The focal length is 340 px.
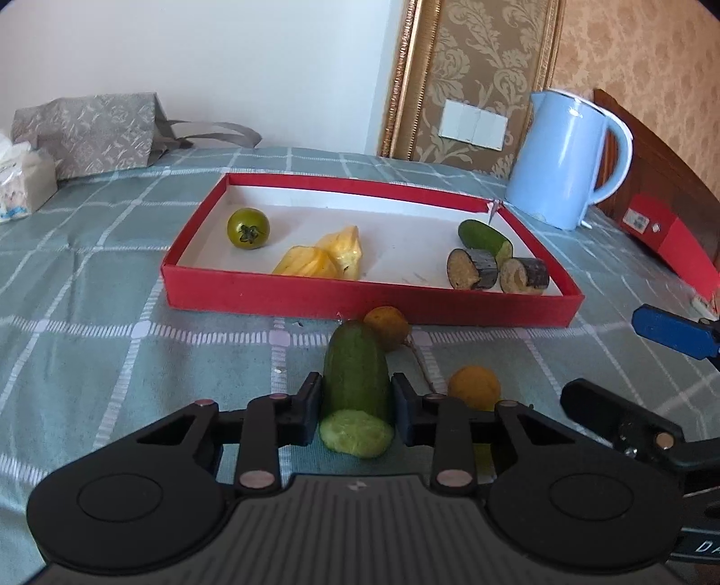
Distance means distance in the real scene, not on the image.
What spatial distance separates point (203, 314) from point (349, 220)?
185mm

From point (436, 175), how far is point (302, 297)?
47.5cm

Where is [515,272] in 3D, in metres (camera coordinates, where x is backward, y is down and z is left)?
(-0.259, -0.023, -0.132)

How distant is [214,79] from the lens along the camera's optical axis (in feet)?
1.899

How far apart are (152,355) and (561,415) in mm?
249

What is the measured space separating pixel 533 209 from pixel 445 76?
360 mm

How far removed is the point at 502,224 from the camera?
36.0cm

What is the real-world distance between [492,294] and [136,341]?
0.742 ft

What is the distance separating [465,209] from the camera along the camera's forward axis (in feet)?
1.226

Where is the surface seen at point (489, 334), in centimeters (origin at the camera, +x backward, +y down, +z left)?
(-22.9, 2.5, -9.6)

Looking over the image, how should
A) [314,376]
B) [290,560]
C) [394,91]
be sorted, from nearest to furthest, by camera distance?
1. [290,560]
2. [314,376]
3. [394,91]

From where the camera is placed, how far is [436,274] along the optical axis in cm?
28.0

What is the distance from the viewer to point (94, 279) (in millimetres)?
204

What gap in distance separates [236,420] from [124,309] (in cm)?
15.6

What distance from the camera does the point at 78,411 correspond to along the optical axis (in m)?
0.122

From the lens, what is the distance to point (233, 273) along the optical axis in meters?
0.182

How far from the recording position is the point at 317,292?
19.5 cm

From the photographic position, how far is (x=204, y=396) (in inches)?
6.05

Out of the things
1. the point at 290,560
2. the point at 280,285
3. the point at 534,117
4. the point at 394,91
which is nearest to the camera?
the point at 290,560

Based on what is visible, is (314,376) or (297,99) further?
(297,99)

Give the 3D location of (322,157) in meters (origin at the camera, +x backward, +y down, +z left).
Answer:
(-0.541, -0.245, 0.059)

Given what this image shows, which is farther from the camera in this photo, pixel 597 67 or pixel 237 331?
pixel 597 67

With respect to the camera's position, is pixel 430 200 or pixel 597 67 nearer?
pixel 430 200
